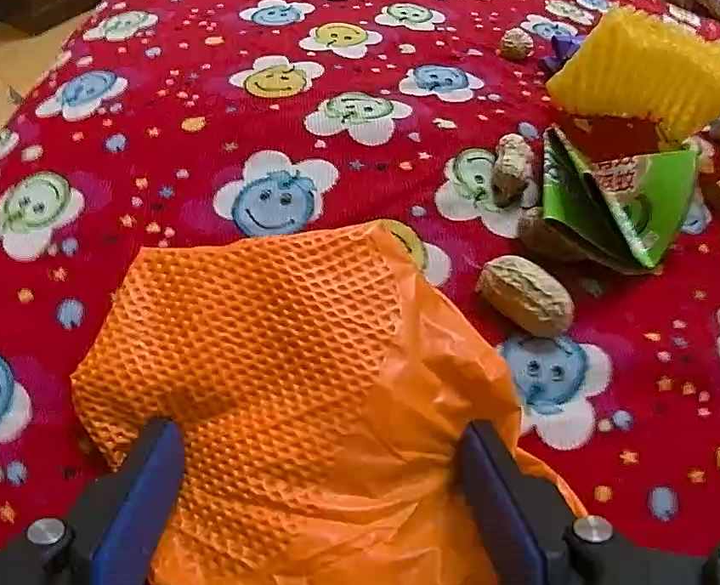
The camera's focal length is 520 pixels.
how far is the point at x=366, y=123 from the point at x=688, y=364 in real life
Answer in centimetres. Round it.
Answer:
14 cm
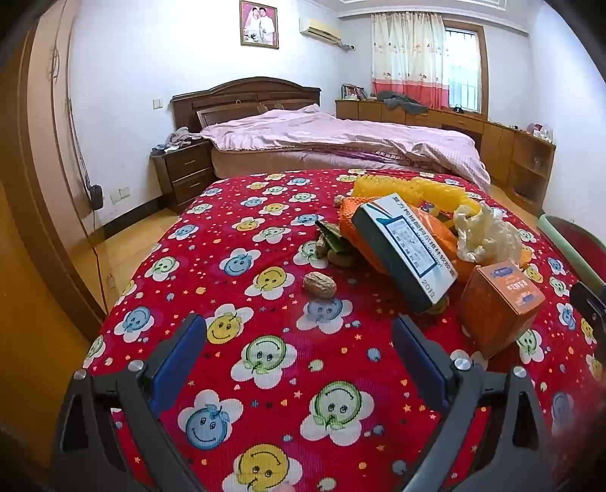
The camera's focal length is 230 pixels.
how far is the point at x=133, y=227 from the point at x=323, y=246 in real life
Answer in centimetres. Round it.
Answer:
199 cm
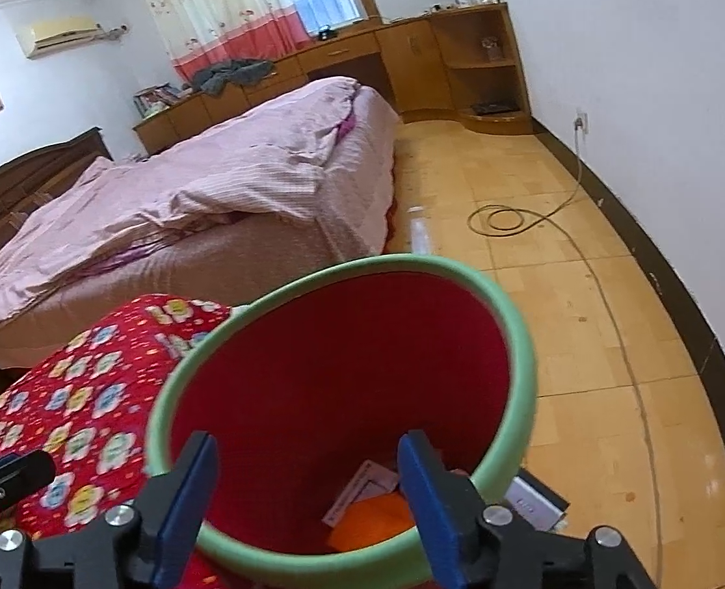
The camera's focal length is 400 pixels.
how far is the point at x=361, y=155 from the point at x=400, y=359 in real life
Answer in centimetres. Round it.
Answer:
99 cm
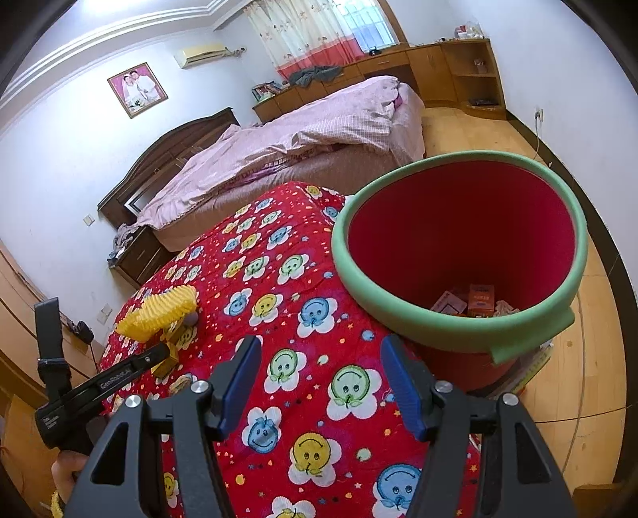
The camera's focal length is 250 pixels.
how far is the point at x=282, y=381 from the point at x=475, y=172 in real life
Answer in centimetres. Round it.
Answer:
31 cm
